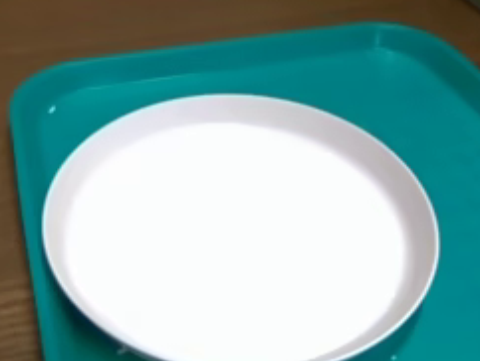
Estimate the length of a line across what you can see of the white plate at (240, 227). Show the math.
Actual span: about 18.2 cm
Opposite edges: (44, 237), (437, 237)
Span in pixels = 437 - 44 = 393 px
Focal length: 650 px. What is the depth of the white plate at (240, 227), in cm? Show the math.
Distance = focal length * actual span / span in pixels = 650 * 18.2 / 393 = 30.1 cm
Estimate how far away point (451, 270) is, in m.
0.310
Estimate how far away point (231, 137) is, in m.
0.369
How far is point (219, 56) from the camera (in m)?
0.438
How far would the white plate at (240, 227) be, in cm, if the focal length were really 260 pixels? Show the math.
Distance = focal length * actual span / span in pixels = 260 * 18.2 / 393 = 12.0 cm
